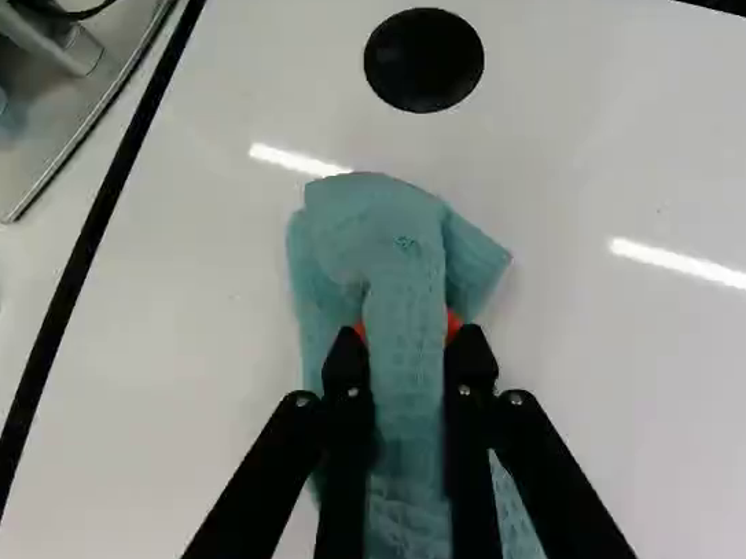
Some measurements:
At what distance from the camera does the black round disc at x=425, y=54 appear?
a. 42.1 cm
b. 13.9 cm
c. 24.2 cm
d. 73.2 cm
c
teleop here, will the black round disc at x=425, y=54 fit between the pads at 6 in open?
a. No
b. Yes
b
